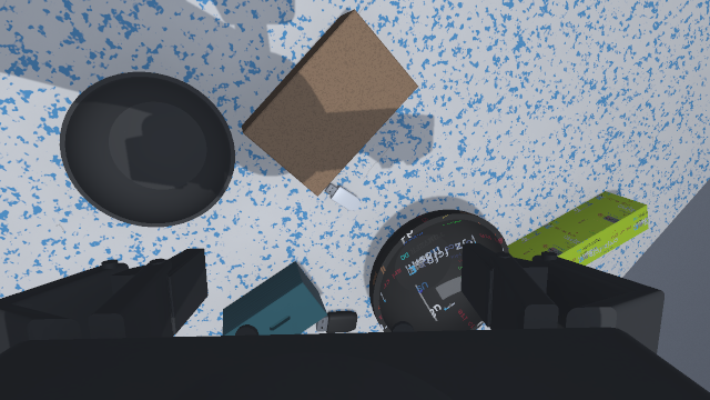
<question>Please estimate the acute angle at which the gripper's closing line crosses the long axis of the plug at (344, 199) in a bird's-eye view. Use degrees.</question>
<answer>37</answer>
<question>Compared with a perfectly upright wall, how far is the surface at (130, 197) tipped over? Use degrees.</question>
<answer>47</answer>
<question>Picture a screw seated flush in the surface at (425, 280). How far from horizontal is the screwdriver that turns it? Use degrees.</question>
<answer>90</answer>
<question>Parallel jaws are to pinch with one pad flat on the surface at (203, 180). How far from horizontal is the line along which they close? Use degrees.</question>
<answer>52</answer>
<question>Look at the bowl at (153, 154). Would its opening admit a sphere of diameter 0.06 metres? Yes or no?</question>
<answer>Yes.</answer>
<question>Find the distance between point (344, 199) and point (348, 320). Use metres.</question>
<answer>0.11</answer>
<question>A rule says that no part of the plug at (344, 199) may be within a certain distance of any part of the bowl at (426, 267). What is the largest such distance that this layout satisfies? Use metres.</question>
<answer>0.03</answer>
